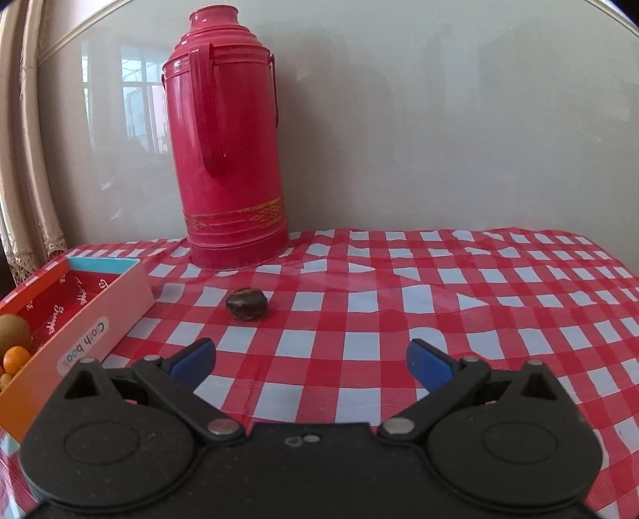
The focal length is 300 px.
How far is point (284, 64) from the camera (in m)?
0.38
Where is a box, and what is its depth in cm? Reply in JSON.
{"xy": [85, 327], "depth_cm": 20.7}
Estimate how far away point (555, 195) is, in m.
0.40
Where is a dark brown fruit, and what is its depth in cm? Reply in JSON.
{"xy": [247, 303], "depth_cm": 27.0}
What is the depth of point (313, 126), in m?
0.43
